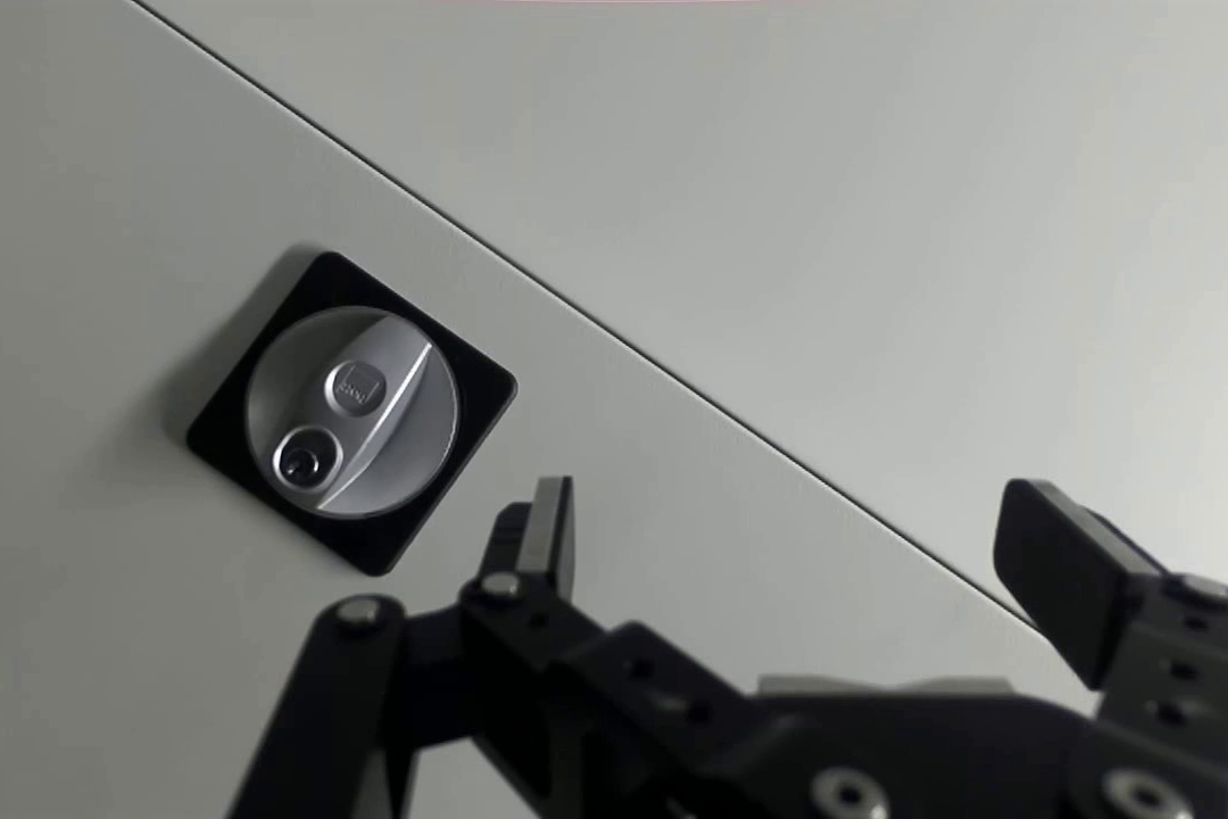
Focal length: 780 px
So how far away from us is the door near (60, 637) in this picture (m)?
0.28 meters.
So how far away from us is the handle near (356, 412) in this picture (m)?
0.28 meters.
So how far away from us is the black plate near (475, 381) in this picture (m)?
0.29 meters.
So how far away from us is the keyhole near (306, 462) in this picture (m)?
0.27 meters.
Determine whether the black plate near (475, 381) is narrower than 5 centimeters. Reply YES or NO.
NO.
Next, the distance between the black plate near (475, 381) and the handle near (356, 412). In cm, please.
4 centimeters.
